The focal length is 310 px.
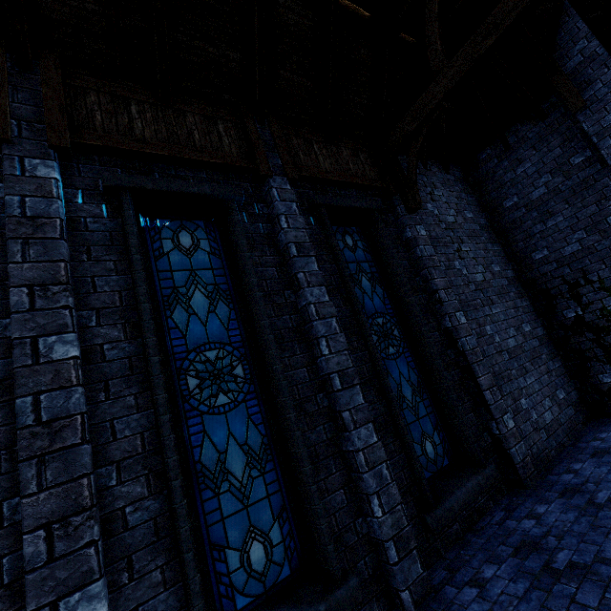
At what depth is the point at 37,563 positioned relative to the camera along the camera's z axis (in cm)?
215

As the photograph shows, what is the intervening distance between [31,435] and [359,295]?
4.53m

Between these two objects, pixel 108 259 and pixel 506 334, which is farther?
pixel 506 334

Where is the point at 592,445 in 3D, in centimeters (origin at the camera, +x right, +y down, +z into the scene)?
(538, 262, 573)

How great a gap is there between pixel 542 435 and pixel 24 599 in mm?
7434

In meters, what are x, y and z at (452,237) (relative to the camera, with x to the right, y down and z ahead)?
(3.38, -1.57, 7.01)

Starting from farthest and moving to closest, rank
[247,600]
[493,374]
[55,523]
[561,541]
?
[493,374]
[561,541]
[247,600]
[55,523]

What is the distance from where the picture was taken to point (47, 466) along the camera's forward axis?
2359 mm

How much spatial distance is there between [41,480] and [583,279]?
967 cm

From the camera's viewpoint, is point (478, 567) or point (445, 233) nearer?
point (478, 567)

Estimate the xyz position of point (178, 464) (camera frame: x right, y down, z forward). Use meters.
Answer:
(-1.22, 1.52, 2.92)

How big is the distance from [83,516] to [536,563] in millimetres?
4586

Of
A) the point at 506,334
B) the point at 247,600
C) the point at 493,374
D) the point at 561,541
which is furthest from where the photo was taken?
the point at 506,334

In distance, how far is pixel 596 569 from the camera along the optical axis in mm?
3096

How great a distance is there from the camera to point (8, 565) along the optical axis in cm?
226

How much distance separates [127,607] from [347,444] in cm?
249

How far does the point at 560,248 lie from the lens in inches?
283

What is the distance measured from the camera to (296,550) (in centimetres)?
343

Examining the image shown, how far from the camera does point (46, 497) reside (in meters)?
2.29

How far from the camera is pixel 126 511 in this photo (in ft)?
8.82

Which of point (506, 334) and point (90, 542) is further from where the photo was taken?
point (506, 334)

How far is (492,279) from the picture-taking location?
23.5ft

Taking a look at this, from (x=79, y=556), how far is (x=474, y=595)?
3.82 m
